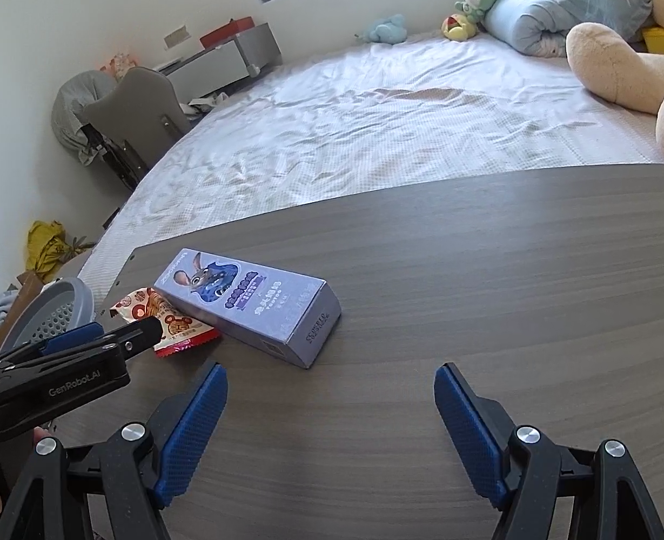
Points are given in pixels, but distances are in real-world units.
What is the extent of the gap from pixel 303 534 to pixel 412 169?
45.4 cm

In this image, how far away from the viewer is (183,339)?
0.679 feet

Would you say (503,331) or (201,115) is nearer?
(503,331)

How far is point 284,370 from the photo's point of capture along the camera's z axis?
189 mm

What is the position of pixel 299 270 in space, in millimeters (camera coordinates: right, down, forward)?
(-24, 0, 243)

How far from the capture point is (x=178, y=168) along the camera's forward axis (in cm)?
83.2

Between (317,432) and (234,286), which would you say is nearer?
(317,432)

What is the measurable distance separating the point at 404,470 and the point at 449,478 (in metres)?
0.021

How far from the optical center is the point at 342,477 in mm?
137

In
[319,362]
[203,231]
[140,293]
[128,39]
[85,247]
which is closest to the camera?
[319,362]

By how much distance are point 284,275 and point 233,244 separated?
122mm

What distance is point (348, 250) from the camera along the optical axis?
241 mm

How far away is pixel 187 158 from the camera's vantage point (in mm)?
865

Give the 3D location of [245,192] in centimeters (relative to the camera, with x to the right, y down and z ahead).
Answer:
(-15.7, -14.2, 58.0)

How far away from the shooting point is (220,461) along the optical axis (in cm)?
15.9

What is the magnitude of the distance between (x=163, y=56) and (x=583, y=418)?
2186mm

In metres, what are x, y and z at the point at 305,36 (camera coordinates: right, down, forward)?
(-0.135, -1.198, 1.391)

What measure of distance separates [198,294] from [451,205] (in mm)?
195

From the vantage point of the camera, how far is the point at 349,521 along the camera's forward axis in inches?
4.73

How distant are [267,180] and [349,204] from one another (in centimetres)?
34.7

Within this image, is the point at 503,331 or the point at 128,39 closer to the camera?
the point at 503,331

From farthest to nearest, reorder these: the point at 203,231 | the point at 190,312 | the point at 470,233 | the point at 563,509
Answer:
the point at 203,231
the point at 190,312
the point at 470,233
the point at 563,509

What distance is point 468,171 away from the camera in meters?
0.414
